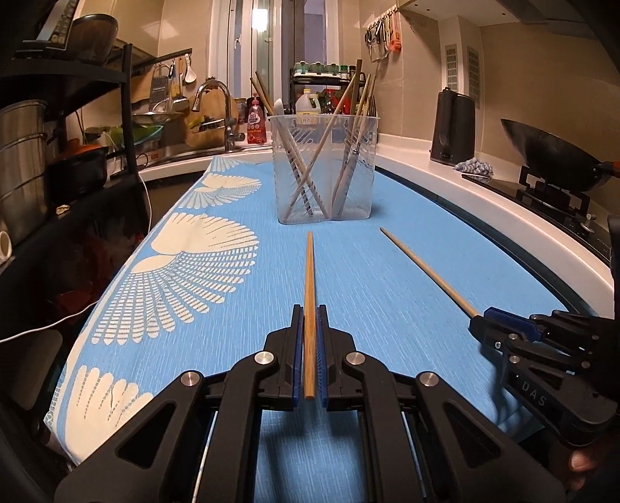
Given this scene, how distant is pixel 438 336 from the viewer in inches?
6.08

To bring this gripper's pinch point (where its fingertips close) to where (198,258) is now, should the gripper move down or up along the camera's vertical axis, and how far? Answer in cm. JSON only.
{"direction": "up", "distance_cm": 2.7}

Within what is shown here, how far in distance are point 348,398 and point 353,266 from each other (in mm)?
182

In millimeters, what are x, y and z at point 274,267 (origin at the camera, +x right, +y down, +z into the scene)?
(-37, 16, 243)

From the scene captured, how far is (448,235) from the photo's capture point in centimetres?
30.4

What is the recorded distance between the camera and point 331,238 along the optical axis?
0.298 metres

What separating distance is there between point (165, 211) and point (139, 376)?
0.785 metres

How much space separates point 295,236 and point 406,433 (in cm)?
27.3

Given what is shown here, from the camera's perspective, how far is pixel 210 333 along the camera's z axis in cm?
16.4

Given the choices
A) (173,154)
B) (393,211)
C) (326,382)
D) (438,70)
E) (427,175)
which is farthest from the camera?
(173,154)

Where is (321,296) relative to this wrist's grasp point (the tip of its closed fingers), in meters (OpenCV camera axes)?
(0.009, 0.004, 0.071)

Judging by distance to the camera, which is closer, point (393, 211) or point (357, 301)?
point (357, 301)

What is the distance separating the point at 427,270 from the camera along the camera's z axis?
0.743ft

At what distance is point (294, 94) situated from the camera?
104.1 centimetres

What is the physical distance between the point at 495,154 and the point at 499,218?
2.516ft

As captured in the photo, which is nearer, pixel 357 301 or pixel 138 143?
pixel 357 301

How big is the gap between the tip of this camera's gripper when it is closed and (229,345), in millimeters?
71

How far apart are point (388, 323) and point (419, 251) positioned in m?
0.130

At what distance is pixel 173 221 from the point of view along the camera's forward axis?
330 millimetres

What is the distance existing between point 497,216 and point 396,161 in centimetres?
34.7

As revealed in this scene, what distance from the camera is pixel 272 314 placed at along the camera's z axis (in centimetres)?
18.6

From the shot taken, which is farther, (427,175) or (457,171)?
(457,171)

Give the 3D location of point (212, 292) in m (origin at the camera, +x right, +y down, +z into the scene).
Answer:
(-0.090, 0.038, 0.206)

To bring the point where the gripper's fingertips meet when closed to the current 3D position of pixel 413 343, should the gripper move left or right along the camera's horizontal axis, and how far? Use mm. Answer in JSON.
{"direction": "right", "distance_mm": 75}

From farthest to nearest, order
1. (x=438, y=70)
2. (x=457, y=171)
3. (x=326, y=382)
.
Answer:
(x=438, y=70) → (x=457, y=171) → (x=326, y=382)

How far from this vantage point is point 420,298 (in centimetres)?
19.4

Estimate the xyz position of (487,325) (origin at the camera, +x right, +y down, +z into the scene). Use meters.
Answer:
(0.134, 0.056, 0.138)
